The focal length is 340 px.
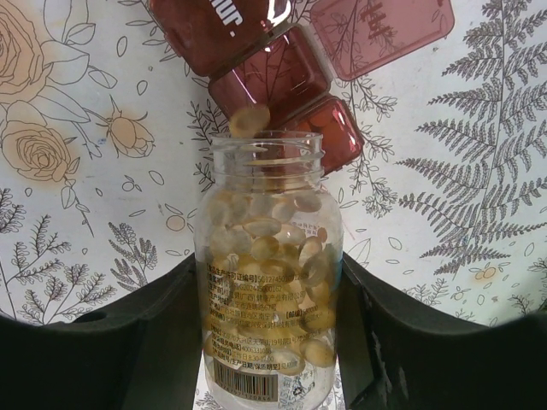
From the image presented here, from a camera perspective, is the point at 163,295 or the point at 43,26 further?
the point at 43,26

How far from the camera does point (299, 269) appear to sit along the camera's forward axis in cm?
10.0

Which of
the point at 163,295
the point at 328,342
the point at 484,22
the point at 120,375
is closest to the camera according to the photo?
the point at 120,375

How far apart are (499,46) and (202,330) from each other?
0.165 meters

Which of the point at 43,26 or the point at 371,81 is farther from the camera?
the point at 371,81

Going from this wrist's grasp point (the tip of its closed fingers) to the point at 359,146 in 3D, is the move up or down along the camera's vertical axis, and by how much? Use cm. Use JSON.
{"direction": "up", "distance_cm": 4.3}

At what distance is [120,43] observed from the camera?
123 mm

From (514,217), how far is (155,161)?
0.647 feet

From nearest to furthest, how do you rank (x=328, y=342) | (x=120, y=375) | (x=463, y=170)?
(x=120, y=375) → (x=328, y=342) → (x=463, y=170)

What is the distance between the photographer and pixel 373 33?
0.107 metres

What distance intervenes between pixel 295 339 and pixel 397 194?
0.103m

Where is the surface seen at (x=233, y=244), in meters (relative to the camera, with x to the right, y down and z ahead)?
(-0.012, 0.011, 0.099)

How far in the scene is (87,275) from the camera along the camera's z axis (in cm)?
17.5

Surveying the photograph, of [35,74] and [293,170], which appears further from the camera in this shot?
[35,74]

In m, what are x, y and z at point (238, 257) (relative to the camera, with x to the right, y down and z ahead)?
(-0.010, 0.014, 0.099)

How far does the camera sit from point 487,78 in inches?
5.80

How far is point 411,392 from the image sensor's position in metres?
0.063

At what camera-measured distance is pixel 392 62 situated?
13.9cm

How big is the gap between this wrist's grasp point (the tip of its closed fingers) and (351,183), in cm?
5.4

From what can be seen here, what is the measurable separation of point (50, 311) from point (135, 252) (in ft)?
0.213

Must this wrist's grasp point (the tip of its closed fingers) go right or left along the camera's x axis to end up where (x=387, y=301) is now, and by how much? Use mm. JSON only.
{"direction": "right", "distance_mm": 30}

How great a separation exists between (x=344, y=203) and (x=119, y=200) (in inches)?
4.29

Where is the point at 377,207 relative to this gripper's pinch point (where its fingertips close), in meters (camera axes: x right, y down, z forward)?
(0.056, -0.020, 0.027)

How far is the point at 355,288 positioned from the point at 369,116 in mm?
86

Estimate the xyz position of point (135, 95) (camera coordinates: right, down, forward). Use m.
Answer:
(-0.055, -0.045, 0.133)

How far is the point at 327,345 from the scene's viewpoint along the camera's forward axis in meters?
0.110

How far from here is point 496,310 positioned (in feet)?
0.767
